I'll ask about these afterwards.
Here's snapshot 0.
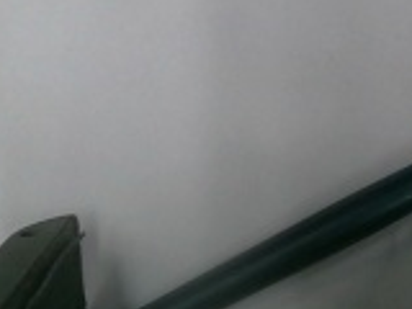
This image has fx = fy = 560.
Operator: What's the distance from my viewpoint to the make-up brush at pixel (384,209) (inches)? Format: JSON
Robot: {"estimate_in": 3.9}
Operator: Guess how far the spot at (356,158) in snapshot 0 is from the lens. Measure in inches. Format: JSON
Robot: {"estimate_in": 4.2}
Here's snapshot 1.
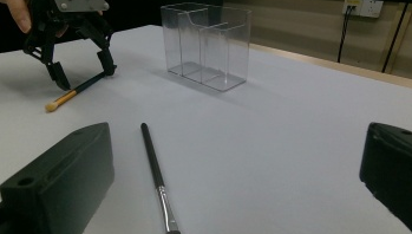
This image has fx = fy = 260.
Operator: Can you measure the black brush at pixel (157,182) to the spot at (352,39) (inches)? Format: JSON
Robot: {"estimate_in": 59.4}
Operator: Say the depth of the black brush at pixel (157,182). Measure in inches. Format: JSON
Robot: {"estimate_in": 8.2}
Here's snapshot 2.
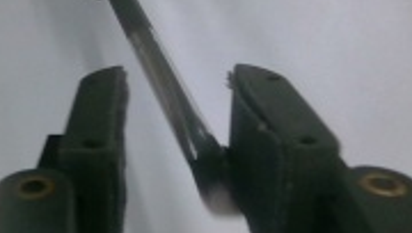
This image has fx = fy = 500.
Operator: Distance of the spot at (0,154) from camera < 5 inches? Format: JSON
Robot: {"estimate": false}
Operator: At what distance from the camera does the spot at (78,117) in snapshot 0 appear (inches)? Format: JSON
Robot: {"estimate_in": 4.2}
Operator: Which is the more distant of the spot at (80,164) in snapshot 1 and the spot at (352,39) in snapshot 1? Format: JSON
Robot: {"estimate": "spot at (352,39) in snapshot 1"}
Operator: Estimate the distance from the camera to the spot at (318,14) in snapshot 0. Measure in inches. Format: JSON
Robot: {"estimate_in": 4.3}
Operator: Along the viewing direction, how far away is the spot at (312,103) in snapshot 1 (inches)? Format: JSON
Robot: {"estimate_in": 12.7}
